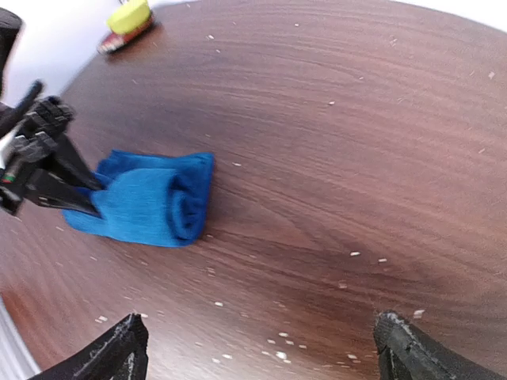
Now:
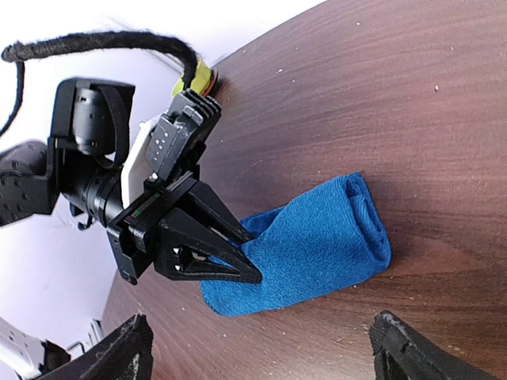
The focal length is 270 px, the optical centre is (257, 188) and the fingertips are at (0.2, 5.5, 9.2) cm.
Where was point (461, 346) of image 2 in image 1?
[286, 304]
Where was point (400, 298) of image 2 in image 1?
[243, 253]
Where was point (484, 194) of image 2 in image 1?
[333, 195]
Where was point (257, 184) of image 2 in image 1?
[151, 130]
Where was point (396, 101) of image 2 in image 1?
[294, 101]
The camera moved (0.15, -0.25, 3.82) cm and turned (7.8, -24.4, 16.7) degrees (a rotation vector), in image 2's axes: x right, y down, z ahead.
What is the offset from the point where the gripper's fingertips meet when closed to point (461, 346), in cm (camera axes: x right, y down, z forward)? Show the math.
Same point in image 1: (286, 304)
Lens distortion: too large to triangulate
Depth by eye ≈ 10.2 cm
Right of the camera ≈ 11.5 cm
Down from the camera ≈ 8.9 cm
Offset = (right, down, depth) - fingertips = (11.5, 8.9, 10.2) - (0.2, 5.5, 9.2) = (11.3, 3.4, 1.0) cm
Between the fingers? no
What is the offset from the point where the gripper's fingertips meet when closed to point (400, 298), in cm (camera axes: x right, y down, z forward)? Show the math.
Same point in image 1: (243, 253)
Lens distortion: too large to triangulate
Depth by eye ≈ 14.4 cm
Right of the camera ≈ 9.1 cm
Down from the camera ≈ 6.9 cm
Offset = (right, down, depth) - fingertips = (9.1, 6.9, 14.4) - (0.2, 5.5, 9.2) = (8.9, 1.4, 5.2) cm
Between the fingers? no
